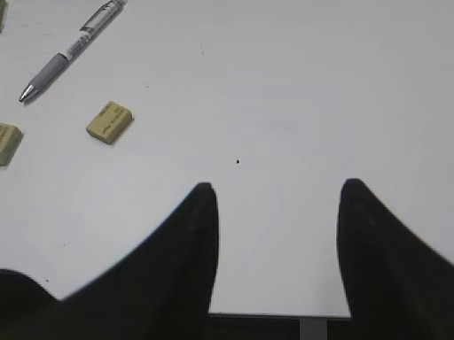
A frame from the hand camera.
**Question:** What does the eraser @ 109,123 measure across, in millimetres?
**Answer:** Roughly 24 millimetres.

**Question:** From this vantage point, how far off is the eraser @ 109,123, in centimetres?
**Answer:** Roughly 35.1 centimetres.

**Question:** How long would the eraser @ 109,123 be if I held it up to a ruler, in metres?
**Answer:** Roughly 0.034 metres.

